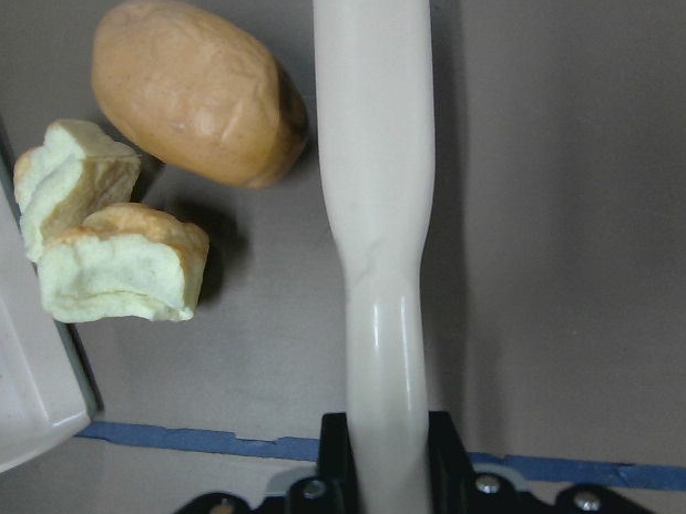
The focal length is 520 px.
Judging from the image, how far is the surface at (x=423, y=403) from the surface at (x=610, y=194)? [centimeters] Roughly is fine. 13
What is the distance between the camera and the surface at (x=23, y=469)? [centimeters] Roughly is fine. 24
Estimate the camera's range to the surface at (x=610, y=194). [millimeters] 211
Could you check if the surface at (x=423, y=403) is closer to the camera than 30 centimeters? Yep
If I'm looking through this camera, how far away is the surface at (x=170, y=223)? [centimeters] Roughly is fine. 19
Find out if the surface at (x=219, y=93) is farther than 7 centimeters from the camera Yep
